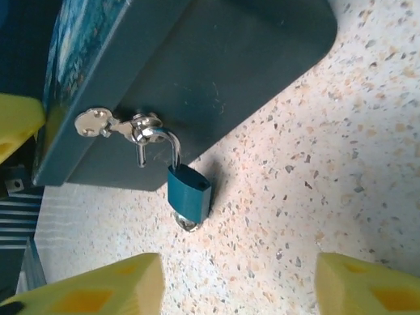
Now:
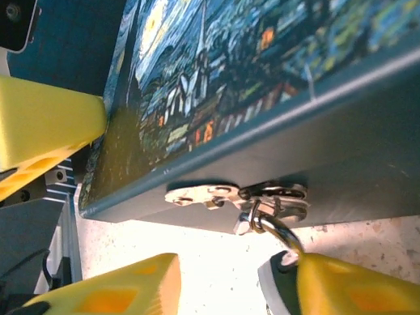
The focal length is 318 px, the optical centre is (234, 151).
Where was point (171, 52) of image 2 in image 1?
[72, 56]
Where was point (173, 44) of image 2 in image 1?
[72, 52]
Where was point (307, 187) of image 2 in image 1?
[151, 111]
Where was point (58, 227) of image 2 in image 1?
[22, 273]
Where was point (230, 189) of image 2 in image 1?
[106, 112]
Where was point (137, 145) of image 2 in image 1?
[60, 111]
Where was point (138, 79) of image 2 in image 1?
[59, 81]
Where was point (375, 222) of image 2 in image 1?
[219, 142]
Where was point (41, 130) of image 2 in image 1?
out of view
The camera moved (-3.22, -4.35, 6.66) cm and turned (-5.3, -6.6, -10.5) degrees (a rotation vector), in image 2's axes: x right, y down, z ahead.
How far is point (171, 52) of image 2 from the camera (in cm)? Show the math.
In image 1: (72, 56)
Lens distortion: small
Corrected for the turn = (72, 56) rotated by (5.3, 6.6, 10.5) degrees = (133, 4)
Disparity in y = 4 − 52 = -48 px
Pixels from centre = 4 − 151 = -147 px
Depth = (focal length × move down − pixels from centre × move ahead) / disparity = (318 × (-4.35) − (-147) × 6.66) / (-48) = (-1383.3 − (-979.02)) / (-48) = -404.28 / (-48) = 8.4 cm
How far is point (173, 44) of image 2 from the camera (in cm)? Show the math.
In image 1: (72, 52)
Lens distortion: small
Corrected for the turn = (72, 52) rotated by (5.3, 6.6, 10.5) degrees = (133, 0)
Disparity in y = 0 − 44 = -44 px
Pixels from centre = 0 − 151 = -151 px
Depth = (focal length × move down − pixels from centre × move ahead) / disparity = (318 × (-4.35) − (-151) × 6.66) / (-44) = (-1383.3 − (-1005.66)) / (-44) = -377.64 / (-44) = 8.6 cm
